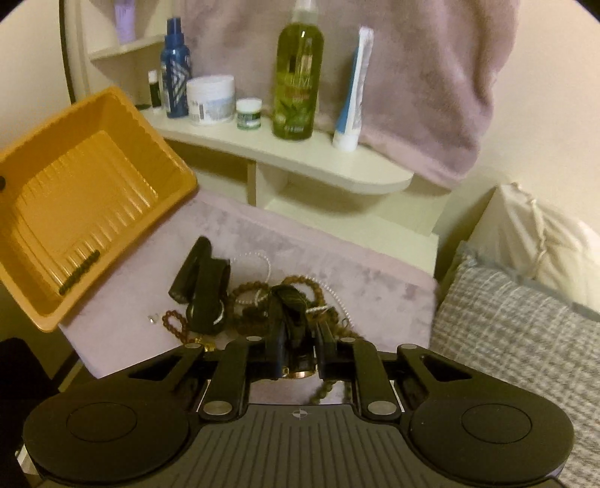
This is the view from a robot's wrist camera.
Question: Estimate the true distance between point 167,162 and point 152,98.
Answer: ~140 mm

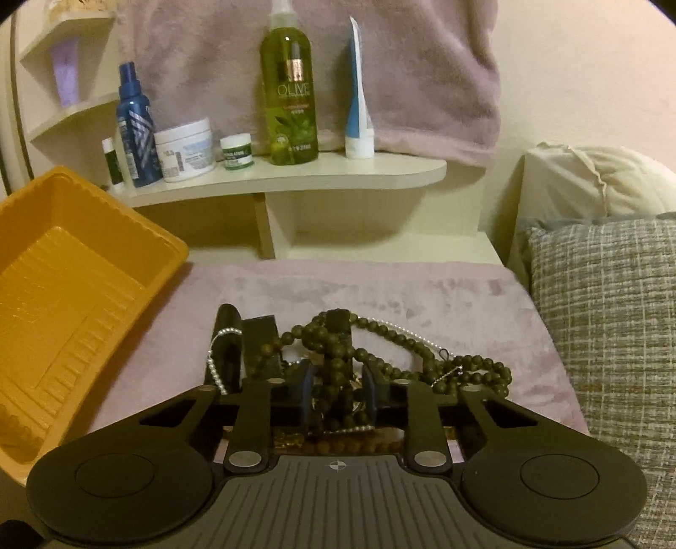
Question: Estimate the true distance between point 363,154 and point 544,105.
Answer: ~241 mm

